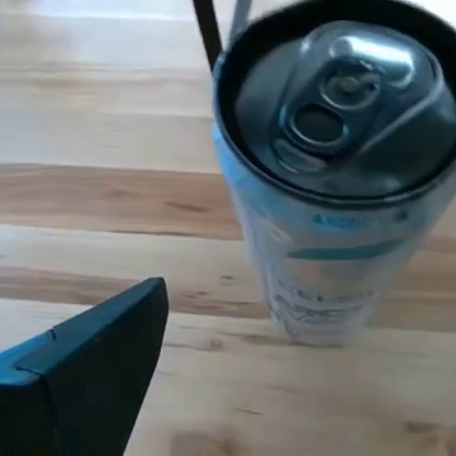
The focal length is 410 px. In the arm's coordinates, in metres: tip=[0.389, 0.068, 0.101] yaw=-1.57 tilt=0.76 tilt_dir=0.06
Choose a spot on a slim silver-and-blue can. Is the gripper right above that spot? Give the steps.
Slim silver-and-blue can: pixel (345, 166)
Going straight down, the gripper lands at: (330, 297)
Offset right in the picture ≈ 0.002 m
Offset up in the picture ≈ 0.015 m
Picture right, in the arm's axes = (cos(yaw), sin(yaw)) = (cos(-1.57), sin(-1.57)) = (0.001, -1.000)
Picture up, in the arm's axes = (-sin(yaw), cos(yaw)) = (1.000, 0.001)
Move = offset right * picture right + offset up * picture up = 0.002 * (0.001, -1.000) + 0.015 * (1.000, 0.001) = (0.015, -0.002) m
Goal = tip + move = (0.389, 0.068) + (0.015, -0.002) = (0.404, 0.066) m
Length of the move = sqrt(0.015^2 + (-0.002)^2) = 0.015 m
Lined up (within 0.02 m)? 0.015 < 0.02, so yes
